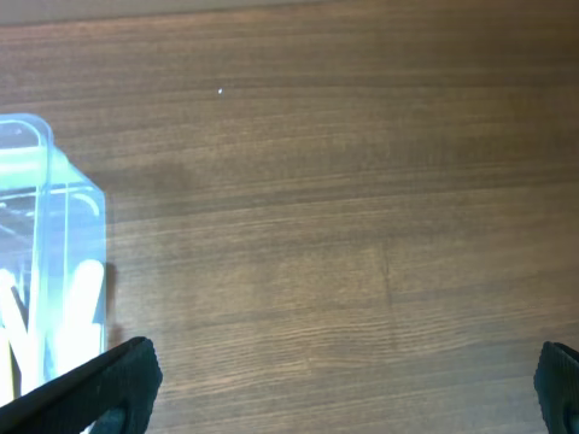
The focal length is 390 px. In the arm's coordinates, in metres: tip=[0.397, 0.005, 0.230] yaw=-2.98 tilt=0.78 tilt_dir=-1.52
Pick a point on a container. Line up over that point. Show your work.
Container: at (10, 212)
Where the gripper would land: (314, 355)
Gap right in the image: about -0.266 m
Gap up in the image: about 0.112 m
Image right, in the arm's axes = (cos(yaw), sin(yaw)) = (cos(-2.98), sin(-2.98)) = (-0.987, -0.161)
Image up, in the arm's axes = (-sin(yaw), cos(yaw)) = (0.161, -0.987)
Move = gap right * image right + gap up * image up = -0.266 * (-0.987, -0.161) + 0.112 * (0.161, -0.987) = (0.281, -0.068) m
Target = tip + move = (0.397, 0.005) + (0.281, -0.068) = (0.678, -0.063) m
Length of the move = sqrt(0.281^2 + (-0.068)^2) = 0.289 m
Lined up to begin with (within 0.02 m)? 0.289 >= 0.02, so no
